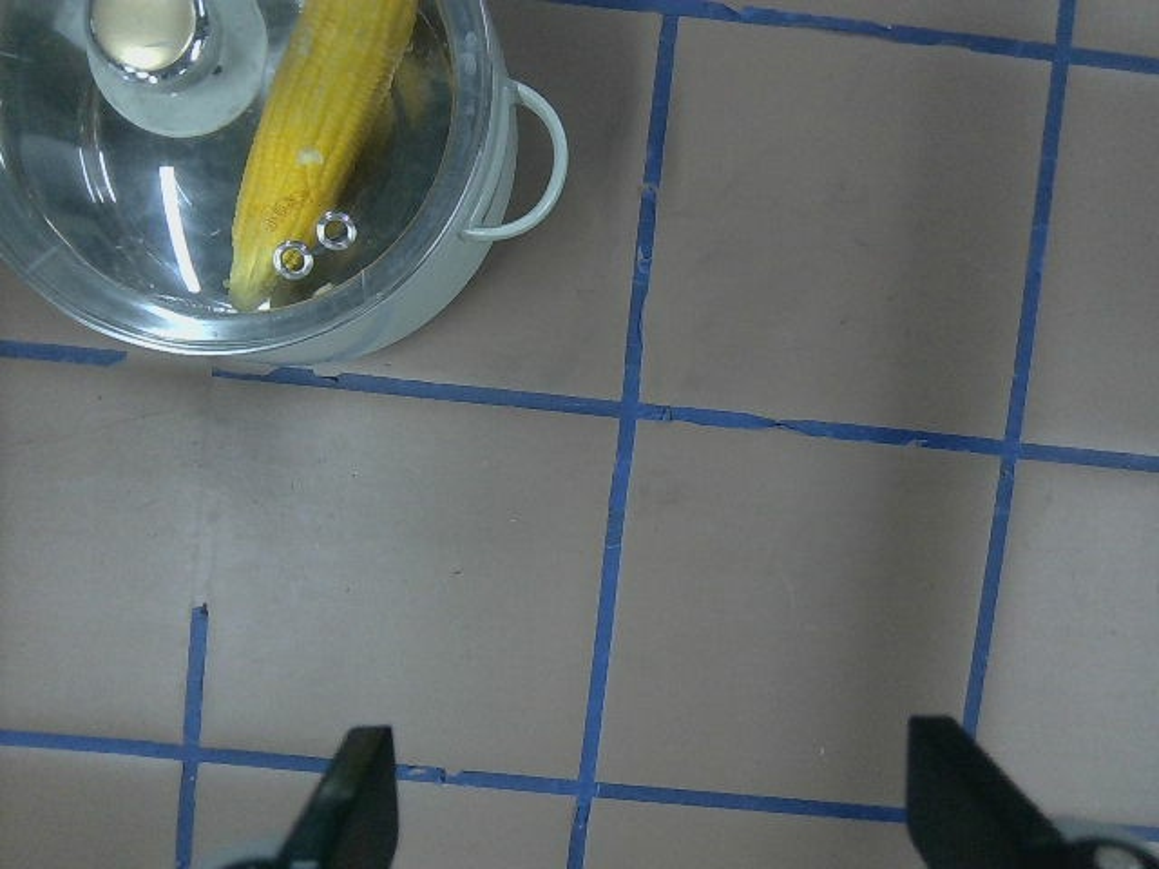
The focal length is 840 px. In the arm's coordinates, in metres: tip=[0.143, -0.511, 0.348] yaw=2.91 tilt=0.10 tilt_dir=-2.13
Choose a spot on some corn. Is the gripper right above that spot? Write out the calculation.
Corn: at (348, 44)
Spot straight below the gripper: (587, 520)
Offset right in the image ≈ -0.109 m
Offset up in the image ≈ 0.239 m
Image right, in the arm's axes = (cos(yaw), sin(yaw)) = (cos(2.91), sin(2.91)) = (-0.973, 0.230)
Image up, in the arm's axes = (-sin(yaw), cos(yaw)) = (-0.230, -0.973)
Move = offset right × image right + offset up × image up = -0.109 × (-0.973, 0.230) + 0.239 × (-0.230, -0.973) = (0.051, -0.258) m
Target = tip + move = (0.143, -0.511) + (0.051, -0.258) = (0.194, -0.769) m
Distance to move = √(0.051² + (-0.258)²) = 0.263 m
Lined up (within 0.02 m)? 0.263 ≥ 0.02, so no
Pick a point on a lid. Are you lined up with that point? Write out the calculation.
Lid: at (163, 176)
Spot straight below the gripper: (587, 520)
Offset right in the image ≈ -0.209 m
Offset up in the image ≈ 0.188 m
Image right, in the arm's axes = (cos(yaw), sin(yaw)) = (cos(2.91), sin(2.91)) = (-0.973, 0.230)
Image up, in the arm's axes = (-sin(yaw), cos(yaw)) = (-0.230, -0.973)
Move = offset right × image right + offset up × image up = -0.209 × (-0.973, 0.230) + 0.188 × (-0.230, -0.973) = (0.160, -0.231) m
Target = tip + move = (0.143, -0.511) + (0.160, -0.231) = (0.303, -0.742) m
Distance to move = √(0.160² + (-0.231)²) = 0.281 m
Lined up (within 0.02 m)? 0.281 ≥ 0.02, so no
